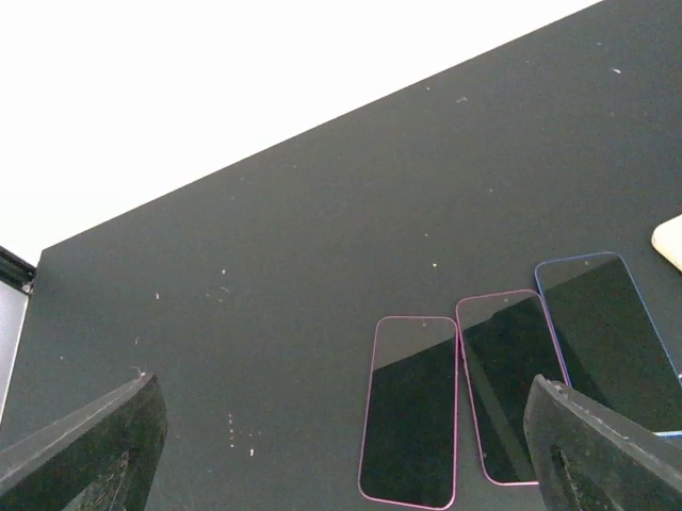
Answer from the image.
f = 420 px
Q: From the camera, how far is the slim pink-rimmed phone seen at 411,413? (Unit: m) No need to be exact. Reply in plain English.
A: Estimated at 0.33 m.
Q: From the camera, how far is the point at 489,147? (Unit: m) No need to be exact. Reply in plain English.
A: Estimated at 0.47 m.
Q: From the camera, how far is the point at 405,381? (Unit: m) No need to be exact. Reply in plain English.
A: Estimated at 0.35 m.
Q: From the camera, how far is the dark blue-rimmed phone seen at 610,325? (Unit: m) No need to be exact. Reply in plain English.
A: Estimated at 0.32 m.
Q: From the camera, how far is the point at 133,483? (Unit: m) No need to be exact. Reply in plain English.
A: Estimated at 0.08 m.
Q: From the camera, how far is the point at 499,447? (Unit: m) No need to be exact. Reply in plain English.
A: Estimated at 0.30 m.
